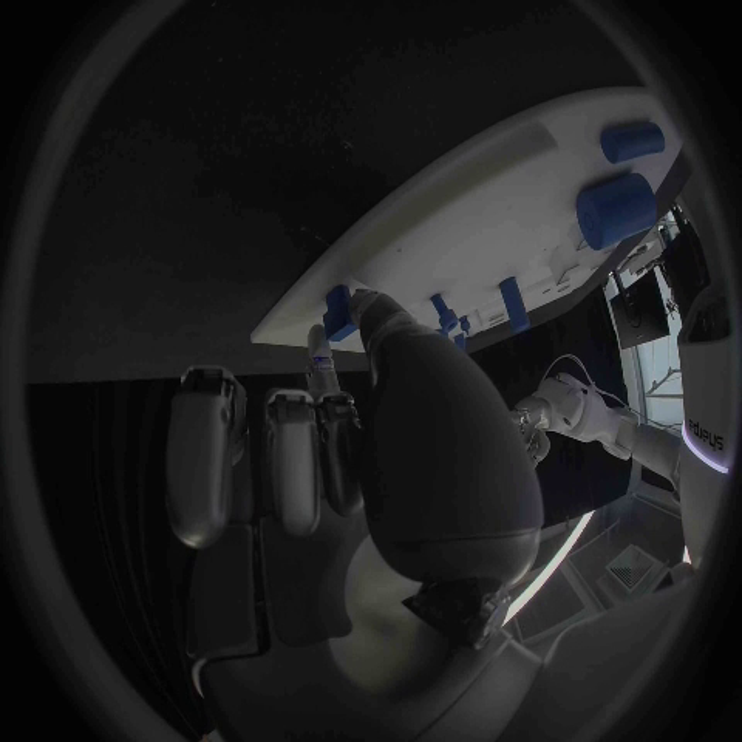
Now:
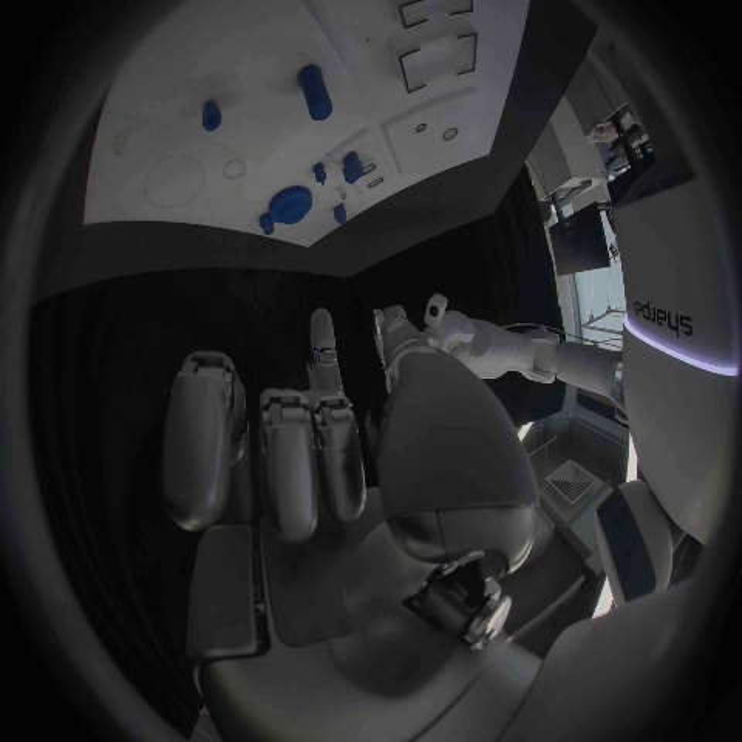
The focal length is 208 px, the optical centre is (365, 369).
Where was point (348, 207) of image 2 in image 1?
[465, 334]
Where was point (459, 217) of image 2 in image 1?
[541, 321]
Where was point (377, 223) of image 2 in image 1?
[478, 338]
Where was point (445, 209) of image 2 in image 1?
[533, 320]
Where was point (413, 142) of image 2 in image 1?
[536, 298]
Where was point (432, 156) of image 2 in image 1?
[542, 300]
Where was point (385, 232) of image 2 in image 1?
[480, 341]
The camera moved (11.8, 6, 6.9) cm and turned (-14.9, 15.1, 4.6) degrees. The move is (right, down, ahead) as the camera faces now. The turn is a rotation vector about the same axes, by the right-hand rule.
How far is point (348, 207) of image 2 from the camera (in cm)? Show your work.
Same point in image 1: (465, 334)
Lens distortion: too large to triangulate
Depth ≈ 32.7 cm
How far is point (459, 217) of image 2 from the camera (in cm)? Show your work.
Same point in image 1: (541, 321)
Lens distortion: too large to triangulate
Depth ≈ 53.2 cm
